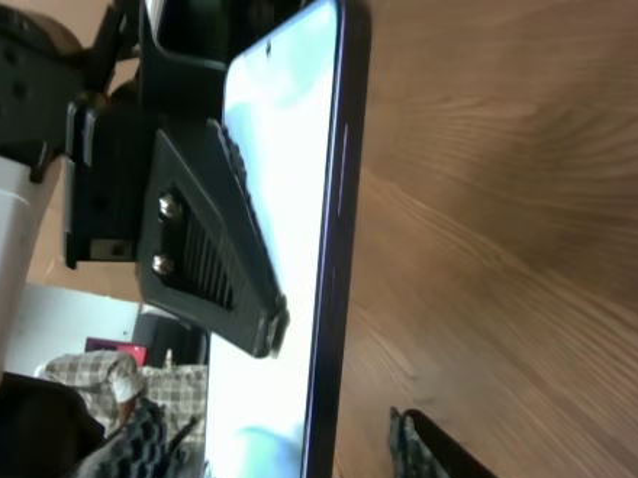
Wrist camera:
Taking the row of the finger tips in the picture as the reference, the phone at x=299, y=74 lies above it.
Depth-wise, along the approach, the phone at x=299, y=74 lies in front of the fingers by 1.8 in.
